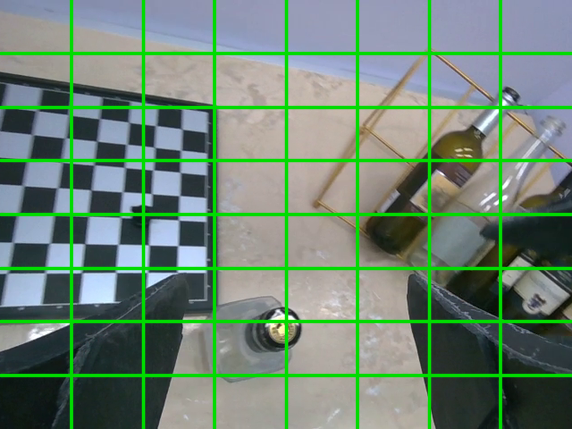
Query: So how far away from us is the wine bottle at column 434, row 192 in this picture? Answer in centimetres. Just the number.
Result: 53.8
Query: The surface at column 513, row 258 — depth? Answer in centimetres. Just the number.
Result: 55.1
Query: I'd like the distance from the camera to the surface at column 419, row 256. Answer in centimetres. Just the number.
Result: 60.8
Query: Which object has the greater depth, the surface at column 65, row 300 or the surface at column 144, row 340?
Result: surface at column 65, row 300
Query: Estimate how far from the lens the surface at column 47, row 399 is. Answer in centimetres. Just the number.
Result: 6.8
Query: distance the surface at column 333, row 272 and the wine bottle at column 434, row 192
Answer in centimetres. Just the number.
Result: 19.2
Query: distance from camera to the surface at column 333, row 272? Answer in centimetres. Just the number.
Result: 59.1
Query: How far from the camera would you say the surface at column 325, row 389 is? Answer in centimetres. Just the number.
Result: 52.4
